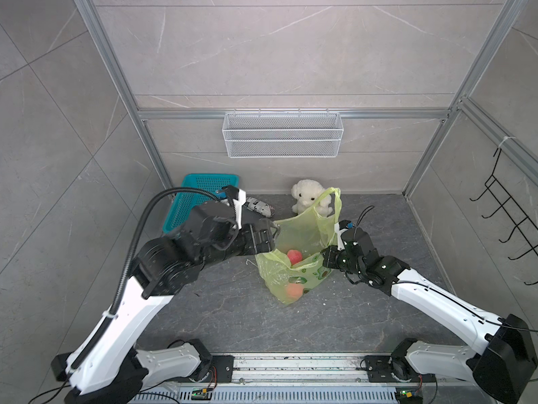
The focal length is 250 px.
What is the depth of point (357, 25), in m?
0.736
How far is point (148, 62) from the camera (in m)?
0.814
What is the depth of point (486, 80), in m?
0.819
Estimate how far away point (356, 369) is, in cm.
76.7
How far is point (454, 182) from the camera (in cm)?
97.1
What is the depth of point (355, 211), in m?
1.167
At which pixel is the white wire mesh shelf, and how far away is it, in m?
(321, 137), 0.900 m
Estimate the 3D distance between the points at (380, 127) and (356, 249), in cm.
62.5
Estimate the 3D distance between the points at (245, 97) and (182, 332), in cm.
85.4
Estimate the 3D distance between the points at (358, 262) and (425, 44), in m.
0.723
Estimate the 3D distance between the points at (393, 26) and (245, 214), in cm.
85.6
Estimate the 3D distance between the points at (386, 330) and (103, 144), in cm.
111.4
